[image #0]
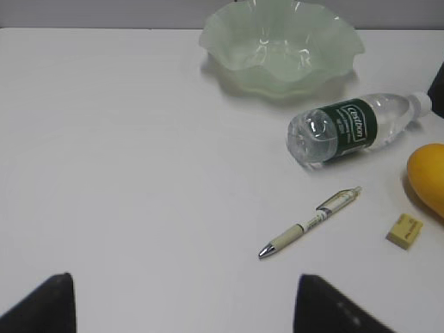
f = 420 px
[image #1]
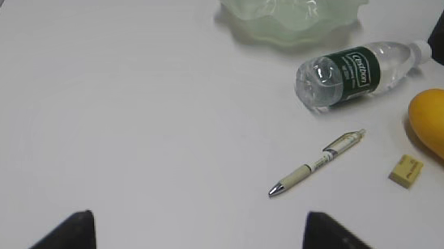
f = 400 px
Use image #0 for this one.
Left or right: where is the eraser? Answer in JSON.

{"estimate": "right"}

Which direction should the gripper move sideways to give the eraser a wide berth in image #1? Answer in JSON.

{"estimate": "left"}

